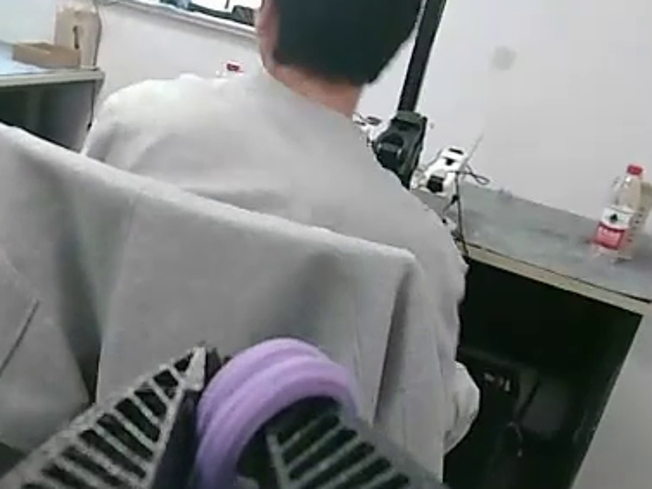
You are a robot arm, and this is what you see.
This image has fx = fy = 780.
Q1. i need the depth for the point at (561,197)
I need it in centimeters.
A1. That's 222.0 cm.

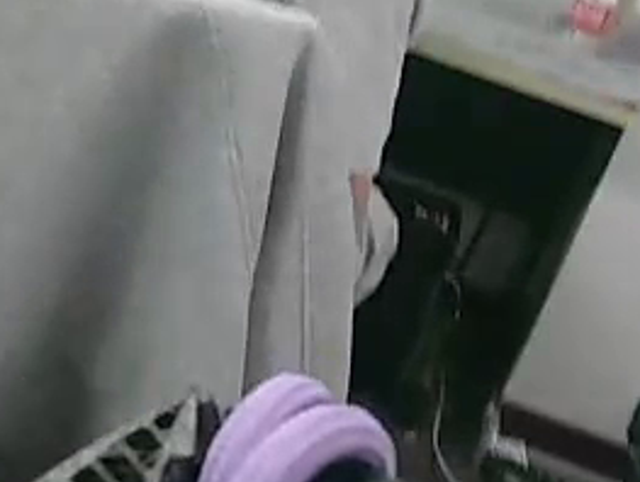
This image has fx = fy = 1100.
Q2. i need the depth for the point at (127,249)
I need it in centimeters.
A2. That's 81.1 cm.

